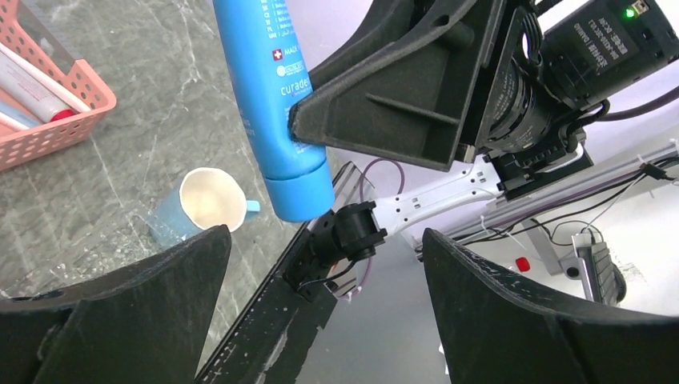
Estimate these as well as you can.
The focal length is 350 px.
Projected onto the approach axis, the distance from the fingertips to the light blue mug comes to 0.190 m.
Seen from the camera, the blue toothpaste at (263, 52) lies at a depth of 0.120 m.
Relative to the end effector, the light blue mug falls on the left.
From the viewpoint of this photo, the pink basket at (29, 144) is 0.341 m away.
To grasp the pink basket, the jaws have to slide left.
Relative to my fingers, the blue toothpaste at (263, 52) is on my left.
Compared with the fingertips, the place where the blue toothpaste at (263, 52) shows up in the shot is higher.
